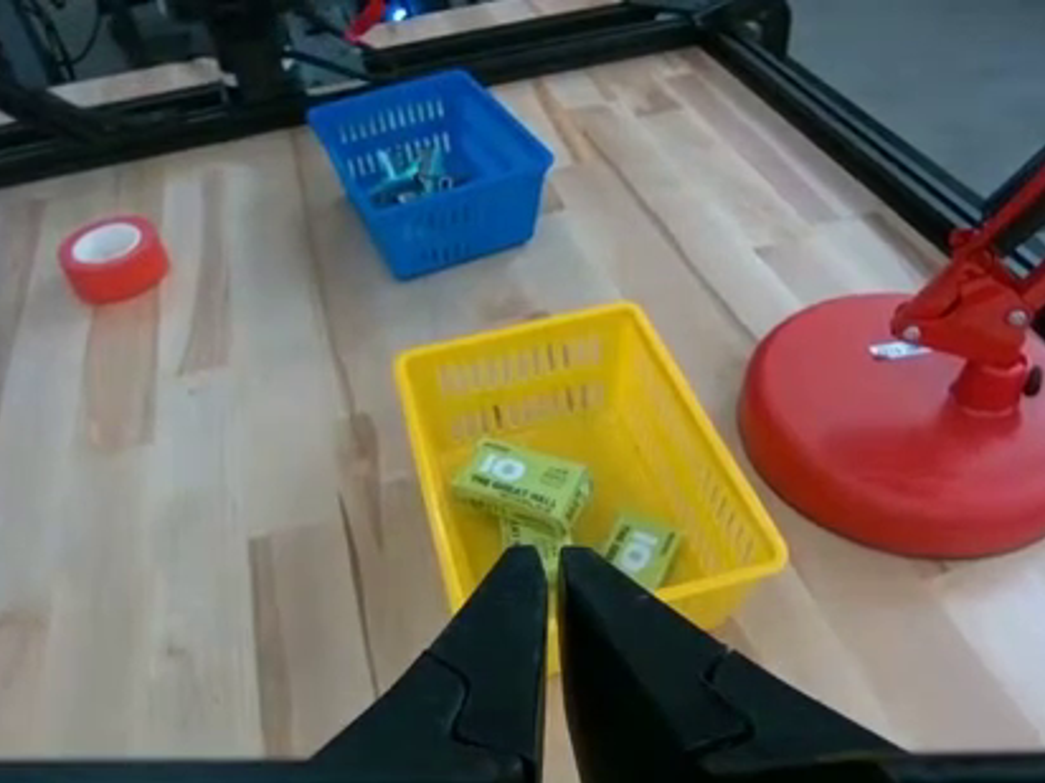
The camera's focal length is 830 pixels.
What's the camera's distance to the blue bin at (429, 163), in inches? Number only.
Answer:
22
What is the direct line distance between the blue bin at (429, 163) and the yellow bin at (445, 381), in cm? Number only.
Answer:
26
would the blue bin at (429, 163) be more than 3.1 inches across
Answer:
yes
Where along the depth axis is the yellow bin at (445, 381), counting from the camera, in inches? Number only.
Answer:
14
